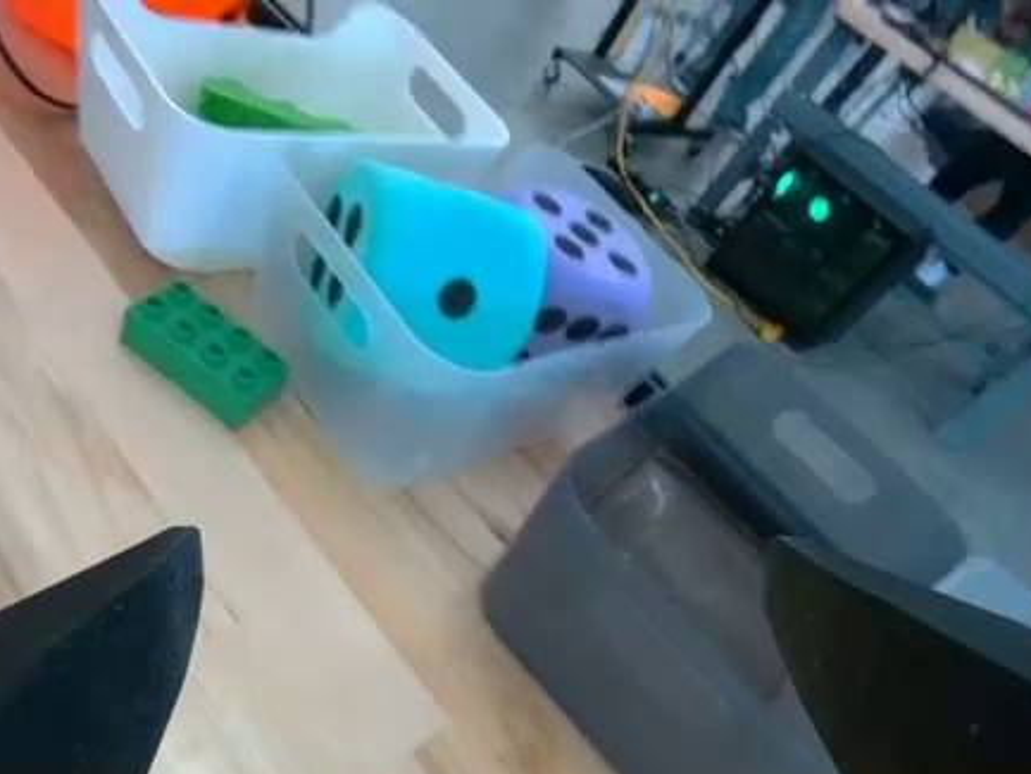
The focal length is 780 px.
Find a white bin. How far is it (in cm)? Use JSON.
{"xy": [189, 170], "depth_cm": 32.0}
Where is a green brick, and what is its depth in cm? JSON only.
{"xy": [184, 336], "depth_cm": 31.0}
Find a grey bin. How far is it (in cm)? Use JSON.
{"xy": [734, 465], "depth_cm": 40.8}
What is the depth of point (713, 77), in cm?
312.8
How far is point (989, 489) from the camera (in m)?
2.58
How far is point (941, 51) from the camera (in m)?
2.36
